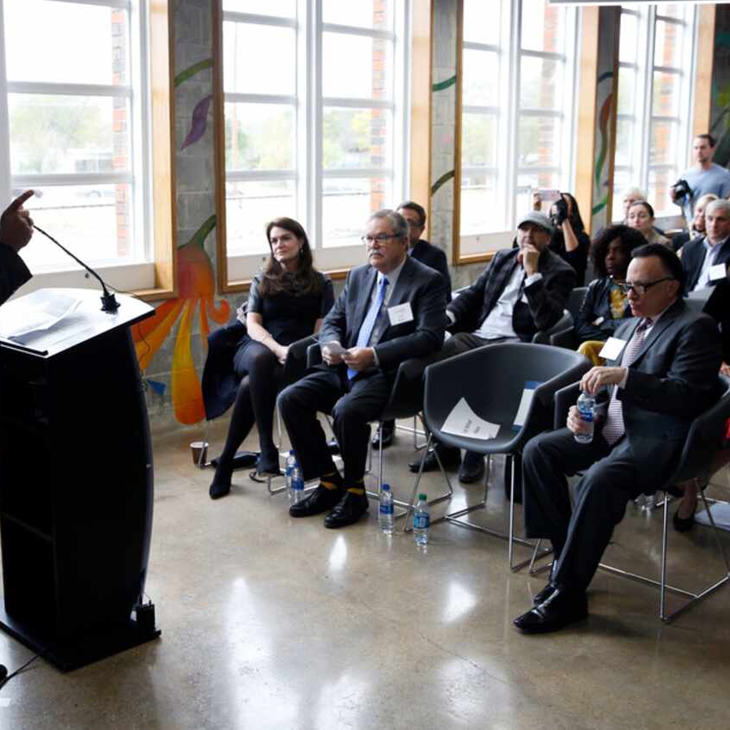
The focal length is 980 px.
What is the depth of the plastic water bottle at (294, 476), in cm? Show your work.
Edges: (288, 451), (295, 505)
Physical size parallel to the image plane ≈ 26.3 cm
Size in pixels = √((295 − 288)² + (505 − 451)²) = 54 px
Depth = focal length × physical size ÷ size in pixels = 980 × 26.3 ÷ 54 = 477.3 cm
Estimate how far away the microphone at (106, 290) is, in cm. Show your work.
Edges: (36, 224), (111, 313)
Physical size parallel to the image plane ≈ 37.4 cm
Size in pixels = √((111 − 36)² + (313 − 224)²) = 116 px
Depth = focal length × physical size ÷ size in pixels = 980 × 37.4 ÷ 116 = 316.0 cm
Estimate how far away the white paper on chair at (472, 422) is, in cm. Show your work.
Edges: (453, 406), (495, 438)
Physical size parallel to the image plane ≈ 23.3 cm
Size in pixels = √((495 − 453)² + (438 − 406)²) = 53 px
Depth = focal length × physical size ÷ size in pixels = 980 × 23.3 ÷ 53 = 430.8 cm
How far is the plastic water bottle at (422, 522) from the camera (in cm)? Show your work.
Edges: (422, 493), (420, 545)
Physical size parallel to the image plane ≈ 23.2 cm
Size in pixels = √((422 − 420)² + (545 − 493)²) = 52 px
Depth = focal length × physical size ÷ size in pixels = 980 × 23.2 ÷ 52 = 437.2 cm
